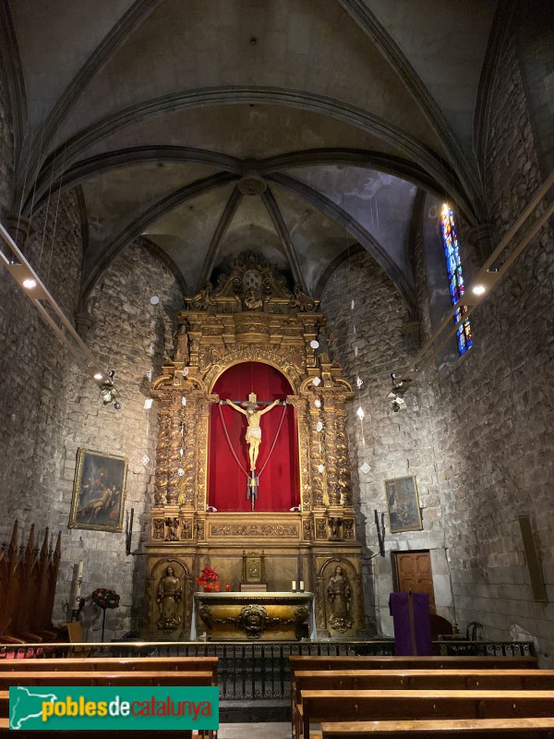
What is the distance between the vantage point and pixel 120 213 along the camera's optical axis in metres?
14.8

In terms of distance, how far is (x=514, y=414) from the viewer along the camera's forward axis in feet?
29.8

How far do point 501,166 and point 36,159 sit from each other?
857 centimetres

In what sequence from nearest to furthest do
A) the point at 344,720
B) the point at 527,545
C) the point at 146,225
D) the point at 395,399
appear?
the point at 344,720
the point at 527,545
the point at 395,399
the point at 146,225

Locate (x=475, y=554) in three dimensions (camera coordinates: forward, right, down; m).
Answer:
(10.66, 3.89, 3.62)

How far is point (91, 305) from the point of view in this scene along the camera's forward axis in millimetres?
14398

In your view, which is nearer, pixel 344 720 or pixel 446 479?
pixel 344 720

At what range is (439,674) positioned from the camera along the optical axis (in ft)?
17.4

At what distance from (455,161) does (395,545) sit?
28.7ft

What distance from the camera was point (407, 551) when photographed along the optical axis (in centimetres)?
1311

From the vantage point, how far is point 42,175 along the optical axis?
10.6m

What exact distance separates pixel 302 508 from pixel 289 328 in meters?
5.16

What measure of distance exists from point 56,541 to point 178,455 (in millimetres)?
3707

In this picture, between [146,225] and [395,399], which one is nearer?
[395,399]

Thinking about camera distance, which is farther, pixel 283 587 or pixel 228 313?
pixel 228 313

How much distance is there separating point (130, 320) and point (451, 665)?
11.8 m

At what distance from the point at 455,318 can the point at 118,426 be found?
342 inches

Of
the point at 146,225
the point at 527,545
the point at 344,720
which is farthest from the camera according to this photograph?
the point at 146,225

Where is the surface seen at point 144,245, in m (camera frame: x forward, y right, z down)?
(16.39, -3.98, -3.73)

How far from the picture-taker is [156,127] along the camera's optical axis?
12.8m

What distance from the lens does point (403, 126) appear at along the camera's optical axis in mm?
11523

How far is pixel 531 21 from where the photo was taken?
8906 mm

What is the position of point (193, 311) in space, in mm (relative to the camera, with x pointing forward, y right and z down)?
(15773, -2416, -1668)
